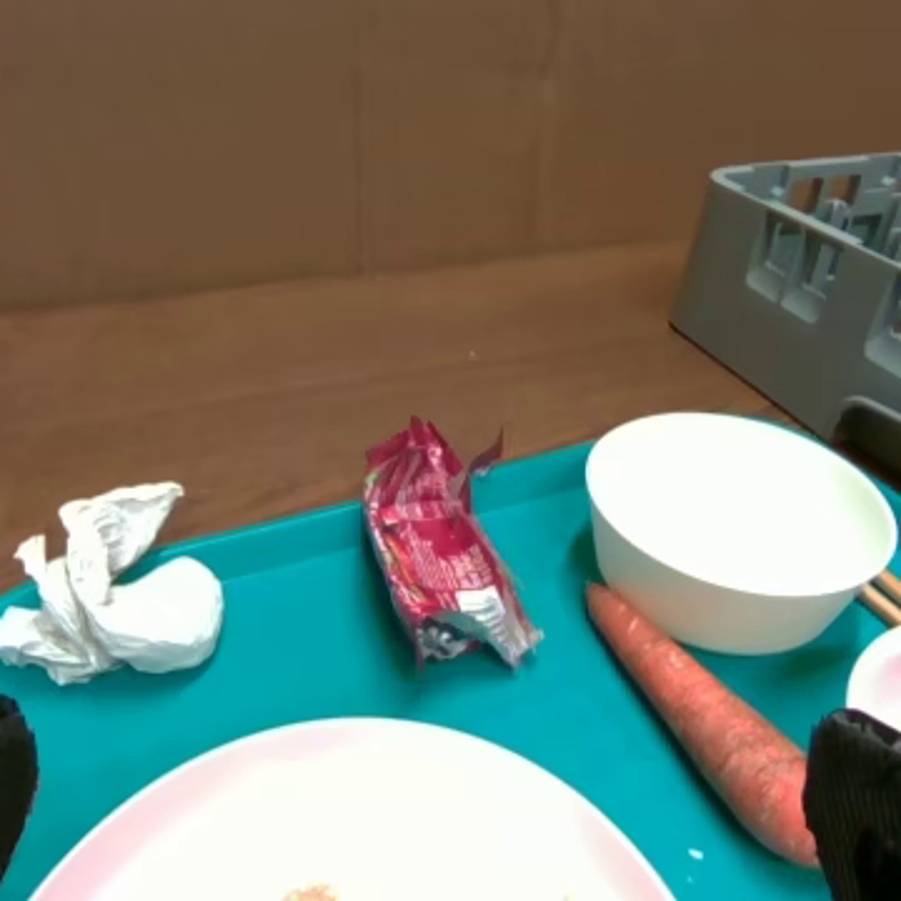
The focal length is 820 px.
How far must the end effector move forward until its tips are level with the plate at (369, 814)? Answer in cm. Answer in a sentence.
The remaining forward travel before the fingers are even with the plate at (369, 814) is 10.4 cm.

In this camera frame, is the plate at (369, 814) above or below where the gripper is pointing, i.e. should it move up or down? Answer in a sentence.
Going by the hand-eye camera, the hand must shift toward the plate at (369, 814) down.

